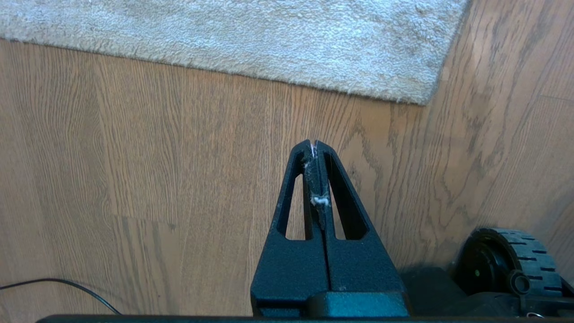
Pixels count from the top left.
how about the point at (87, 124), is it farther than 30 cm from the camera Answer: Yes
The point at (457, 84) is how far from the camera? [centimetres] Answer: Approx. 41.2 cm
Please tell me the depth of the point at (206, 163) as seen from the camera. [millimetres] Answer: Approx. 478 mm
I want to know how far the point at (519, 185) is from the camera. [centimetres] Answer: Approx. 47.2 cm
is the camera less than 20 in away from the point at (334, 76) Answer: Yes
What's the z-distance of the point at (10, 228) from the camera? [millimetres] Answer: Approx. 576 mm
